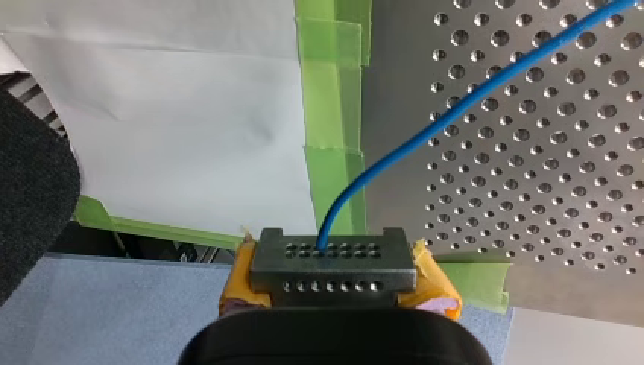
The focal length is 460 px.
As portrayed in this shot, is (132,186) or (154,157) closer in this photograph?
(154,157)

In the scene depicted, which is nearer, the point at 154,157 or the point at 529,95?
the point at 529,95

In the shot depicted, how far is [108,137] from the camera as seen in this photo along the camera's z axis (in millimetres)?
411

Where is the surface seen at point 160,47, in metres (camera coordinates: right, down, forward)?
(-0.114, -0.102, 0.319)

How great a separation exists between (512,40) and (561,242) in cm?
16.1

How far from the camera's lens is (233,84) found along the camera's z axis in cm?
31.6

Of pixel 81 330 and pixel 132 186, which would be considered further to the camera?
pixel 81 330

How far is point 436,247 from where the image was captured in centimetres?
37.0

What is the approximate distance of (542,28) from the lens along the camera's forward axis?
23.1cm

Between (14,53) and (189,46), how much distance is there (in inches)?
7.62

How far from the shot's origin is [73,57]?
1.203 ft

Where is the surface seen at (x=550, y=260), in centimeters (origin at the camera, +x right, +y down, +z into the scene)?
(17.0, 4.9, 34.4)

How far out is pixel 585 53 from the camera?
0.769ft

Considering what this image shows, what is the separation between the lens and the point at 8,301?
1.645 feet

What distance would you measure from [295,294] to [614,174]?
0.248m

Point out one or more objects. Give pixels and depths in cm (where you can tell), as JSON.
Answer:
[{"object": "blue cable", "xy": [457, 107]}, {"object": "white sheet", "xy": [189, 114], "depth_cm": 35.2}, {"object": "perforated table", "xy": [549, 189], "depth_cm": 30.1}]

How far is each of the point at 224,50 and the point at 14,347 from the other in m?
0.455

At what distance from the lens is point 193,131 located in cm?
36.3
